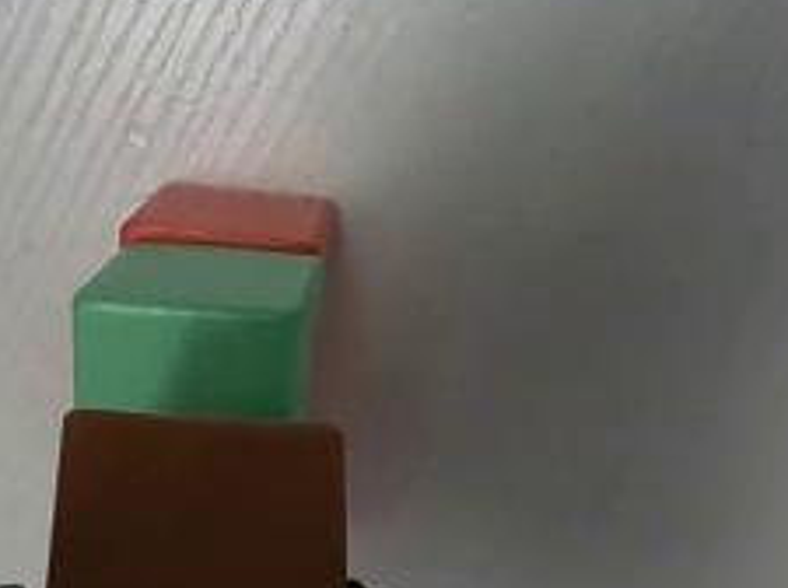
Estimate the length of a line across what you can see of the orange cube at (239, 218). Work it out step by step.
Real span ≈ 3.1 cm
Endpoints: (135, 213), (335, 224)
Apparent span = √((335 − 135)² + (224 − 213)²) = 200 px
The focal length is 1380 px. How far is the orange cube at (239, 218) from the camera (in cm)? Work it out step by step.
Depth = focal length × real span ÷ apparent span = 1380 × 3.1 ÷ 200 = 21.4 cm
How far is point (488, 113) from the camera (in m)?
0.22
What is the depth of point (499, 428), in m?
0.24
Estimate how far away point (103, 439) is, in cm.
14.3
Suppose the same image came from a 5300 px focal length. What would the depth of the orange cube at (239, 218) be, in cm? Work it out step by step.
Depth = focal length × real span ÷ apparent span = 5300 × 3.1 ÷ 200 = 82.2 cm
